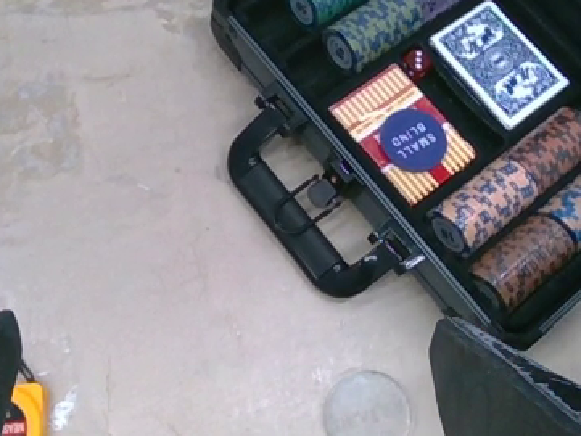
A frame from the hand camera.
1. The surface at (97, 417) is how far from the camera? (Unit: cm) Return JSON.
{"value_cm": 43.8}
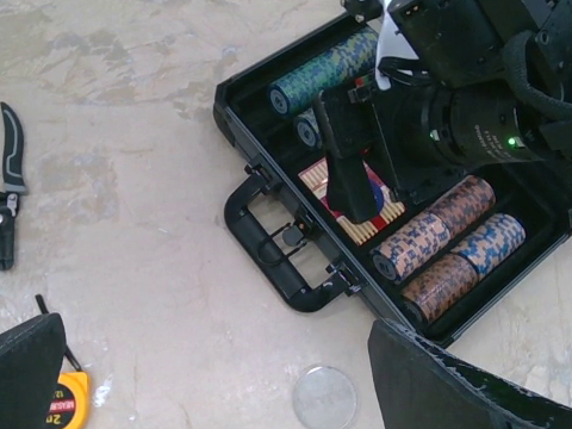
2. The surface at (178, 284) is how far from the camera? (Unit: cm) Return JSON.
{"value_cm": 47.5}
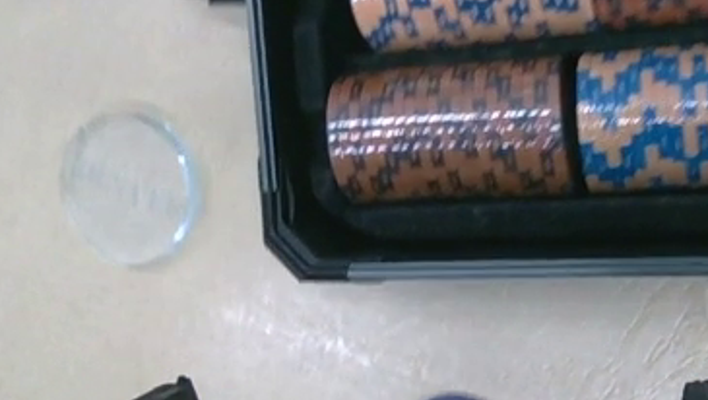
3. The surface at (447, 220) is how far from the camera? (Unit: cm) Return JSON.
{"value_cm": 24.6}
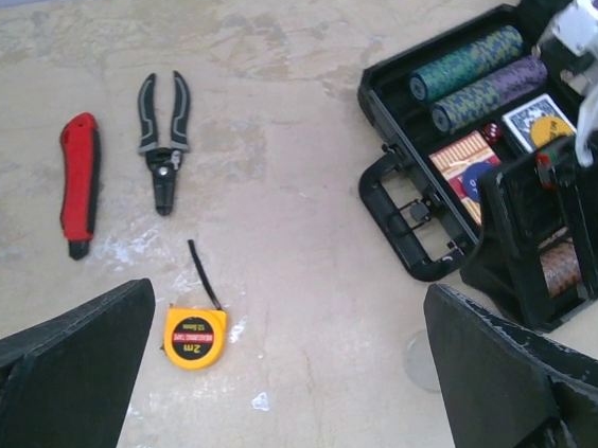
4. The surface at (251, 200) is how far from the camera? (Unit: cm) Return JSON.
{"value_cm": 50.0}
